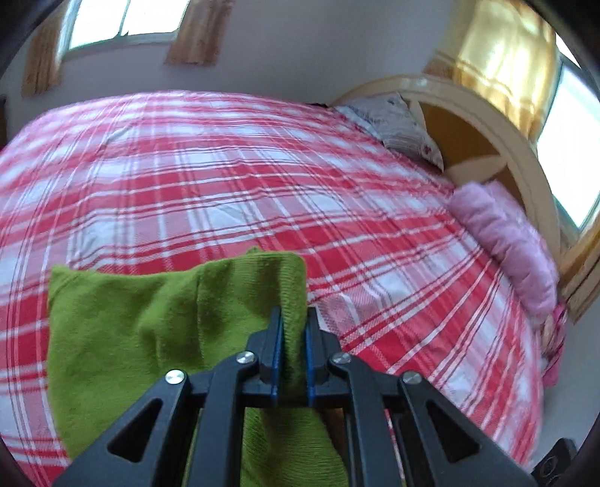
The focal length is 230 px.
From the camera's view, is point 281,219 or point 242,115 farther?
point 242,115

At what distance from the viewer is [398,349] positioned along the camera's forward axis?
0.701 ft

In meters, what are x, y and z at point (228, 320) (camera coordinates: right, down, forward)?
(-0.041, 0.042, 0.138)

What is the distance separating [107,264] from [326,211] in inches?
11.76

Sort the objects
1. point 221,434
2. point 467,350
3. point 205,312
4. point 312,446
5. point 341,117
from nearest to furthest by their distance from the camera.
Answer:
point 221,434 < point 312,446 < point 205,312 < point 467,350 < point 341,117

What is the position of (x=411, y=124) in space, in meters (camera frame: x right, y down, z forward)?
(0.581, -0.640, 0.874)

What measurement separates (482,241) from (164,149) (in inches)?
32.64

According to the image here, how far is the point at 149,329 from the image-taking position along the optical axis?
0.130 metres

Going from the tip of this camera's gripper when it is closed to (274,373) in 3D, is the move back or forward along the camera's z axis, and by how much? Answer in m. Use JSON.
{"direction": "back", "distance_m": 0.060}

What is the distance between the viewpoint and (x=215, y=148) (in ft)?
1.281

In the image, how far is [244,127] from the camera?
1.702 ft

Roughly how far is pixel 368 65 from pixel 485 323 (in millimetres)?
1715

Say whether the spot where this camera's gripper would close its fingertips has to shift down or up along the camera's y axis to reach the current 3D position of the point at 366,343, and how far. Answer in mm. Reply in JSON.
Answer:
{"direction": "down", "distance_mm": 53}

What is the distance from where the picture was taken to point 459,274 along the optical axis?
14.40 inches

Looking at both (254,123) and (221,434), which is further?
(254,123)

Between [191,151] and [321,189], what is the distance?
247mm

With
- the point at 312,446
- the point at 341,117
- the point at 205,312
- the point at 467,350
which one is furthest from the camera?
the point at 341,117

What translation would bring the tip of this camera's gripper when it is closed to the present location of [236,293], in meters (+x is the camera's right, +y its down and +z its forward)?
(-0.035, -0.010, 0.010)

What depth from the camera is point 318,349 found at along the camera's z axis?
8.2 centimetres

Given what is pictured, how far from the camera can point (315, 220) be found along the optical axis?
12.53 inches

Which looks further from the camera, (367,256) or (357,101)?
(357,101)

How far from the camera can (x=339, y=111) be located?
111.6 cm

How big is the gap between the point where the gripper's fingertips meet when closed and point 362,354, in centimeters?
11.4

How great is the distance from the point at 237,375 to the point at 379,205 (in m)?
0.425

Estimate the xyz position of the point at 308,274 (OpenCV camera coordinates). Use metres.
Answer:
(0.017, 0.020, 0.248)

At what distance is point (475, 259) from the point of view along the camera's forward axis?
441mm

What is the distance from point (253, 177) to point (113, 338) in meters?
0.305
